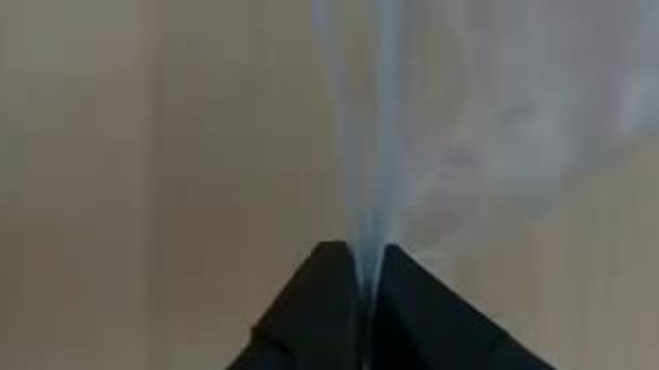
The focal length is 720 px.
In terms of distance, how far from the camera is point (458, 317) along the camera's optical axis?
0.259ft

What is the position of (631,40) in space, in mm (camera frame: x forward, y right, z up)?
(180, 73, 36)

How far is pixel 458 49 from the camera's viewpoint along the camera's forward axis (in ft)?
0.544

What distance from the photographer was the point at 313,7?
6.04 inches

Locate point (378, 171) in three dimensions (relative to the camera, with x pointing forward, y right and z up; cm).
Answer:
(16.2, 1.1, 0.3)

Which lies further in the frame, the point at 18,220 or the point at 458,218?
the point at 458,218

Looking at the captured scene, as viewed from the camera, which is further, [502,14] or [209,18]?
[502,14]

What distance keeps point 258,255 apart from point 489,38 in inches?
2.86

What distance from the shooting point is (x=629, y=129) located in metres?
0.181

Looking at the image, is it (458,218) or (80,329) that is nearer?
(80,329)

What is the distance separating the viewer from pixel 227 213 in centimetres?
15.1

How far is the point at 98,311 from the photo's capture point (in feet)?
0.473

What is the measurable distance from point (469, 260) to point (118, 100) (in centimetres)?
8.6

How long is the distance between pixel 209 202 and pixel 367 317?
0.229 feet

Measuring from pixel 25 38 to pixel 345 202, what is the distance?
0.243ft

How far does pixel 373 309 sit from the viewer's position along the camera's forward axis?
0.087 meters

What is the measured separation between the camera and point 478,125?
0.169 metres

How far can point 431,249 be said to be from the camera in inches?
6.59

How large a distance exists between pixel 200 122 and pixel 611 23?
0.103 meters

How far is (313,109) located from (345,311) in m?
0.081

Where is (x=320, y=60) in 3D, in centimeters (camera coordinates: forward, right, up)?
(15.5, -0.2, 2.7)
